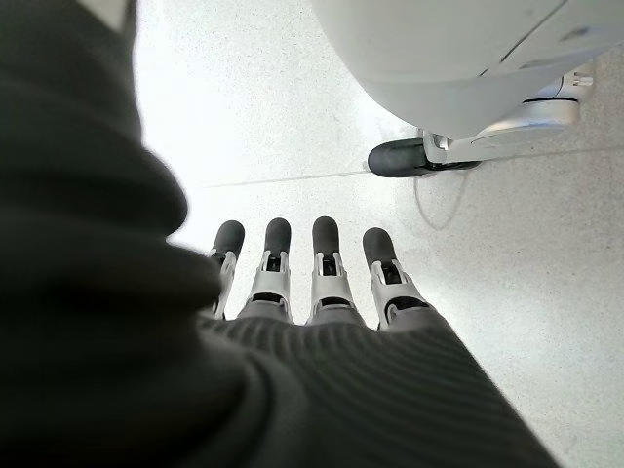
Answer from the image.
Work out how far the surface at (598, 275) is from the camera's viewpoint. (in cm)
39.7

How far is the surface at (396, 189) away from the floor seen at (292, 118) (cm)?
23.9

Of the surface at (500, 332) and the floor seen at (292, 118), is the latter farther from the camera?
Yes.

